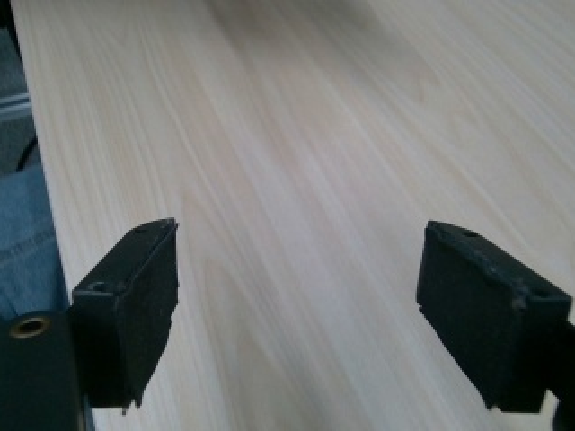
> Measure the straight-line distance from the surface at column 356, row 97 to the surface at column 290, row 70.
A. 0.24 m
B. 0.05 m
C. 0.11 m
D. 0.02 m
B
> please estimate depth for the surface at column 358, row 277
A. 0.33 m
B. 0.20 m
B
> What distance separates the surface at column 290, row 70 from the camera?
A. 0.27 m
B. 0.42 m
A
